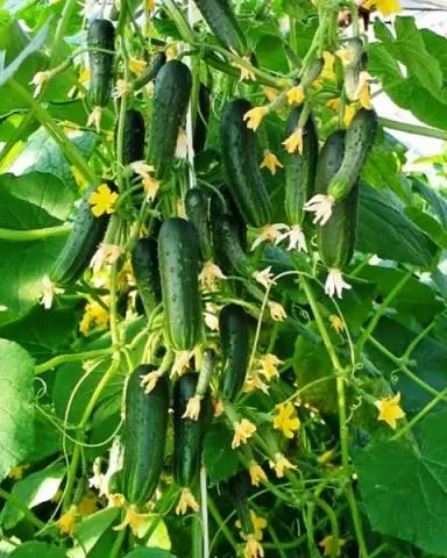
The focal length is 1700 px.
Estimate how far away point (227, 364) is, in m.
1.351
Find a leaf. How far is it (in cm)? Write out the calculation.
Position in the image: (390, 229)
Edge pixels: (360, 188), (426, 266)
Span in pixels = √((426 − 360)² + (266 − 188)²) = 102 px
Physical span ≈ 10.2 cm
Depth = focal length × physical span / span in pixels = 1700 × 10.2 / 102 = 170.0 cm
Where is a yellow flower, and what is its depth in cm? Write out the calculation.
Position in the image: (390, 409)
Edge pixels: (390, 395), (394, 429)
Span in pixels = √((394 − 390)² + (429 − 395)²) = 34 px
Physical span ≈ 2.8 cm
Depth = focal length × physical span / span in pixels = 1700 × 2.8 / 34 = 140.0 cm
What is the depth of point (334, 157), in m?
1.295
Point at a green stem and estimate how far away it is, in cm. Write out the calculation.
Position in the image: (71, 359)
Edge pixels: (34, 369), (112, 349)
Span in pixels = √((112 − 34)² + (369 − 349)²) = 81 px
Physical span ≈ 7.0 cm
Depth = focal length × physical span / span in pixels = 1700 × 7.0 / 81 = 146.9 cm
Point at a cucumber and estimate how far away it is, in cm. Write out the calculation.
Position in the image: (143, 436)
Edge pixels: (139, 503), (149, 365)
Span in pixels = √((149 − 139)² + (503 − 365)²) = 138 px
Physical span ≈ 10.9 cm
Depth = focal length × physical span / span in pixels = 1700 × 10.9 / 138 = 134.3 cm
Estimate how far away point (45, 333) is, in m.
1.734
